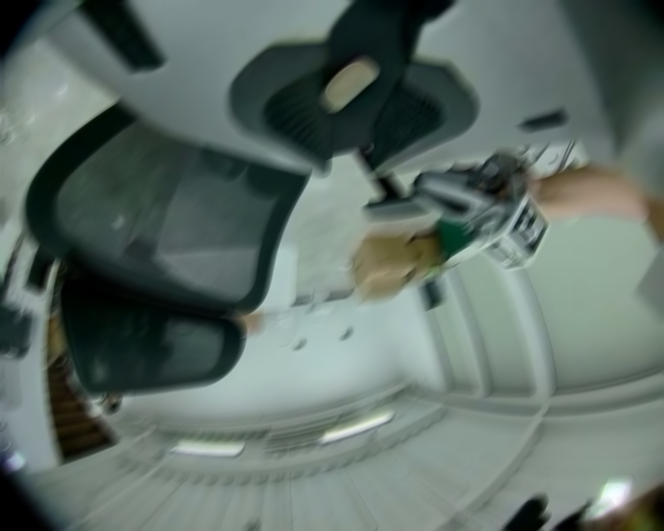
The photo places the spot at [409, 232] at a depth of 2.1 m.
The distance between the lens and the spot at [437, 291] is 3.1 m.
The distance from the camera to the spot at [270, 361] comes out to 3.5 m.
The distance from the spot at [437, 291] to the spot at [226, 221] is 3.6 m.
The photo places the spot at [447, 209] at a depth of 0.2 m.
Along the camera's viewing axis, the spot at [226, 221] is 0.4 m out.
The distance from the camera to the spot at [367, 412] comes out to 3.2 m.
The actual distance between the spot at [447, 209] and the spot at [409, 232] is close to 2.1 m.
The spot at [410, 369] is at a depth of 3.5 m.
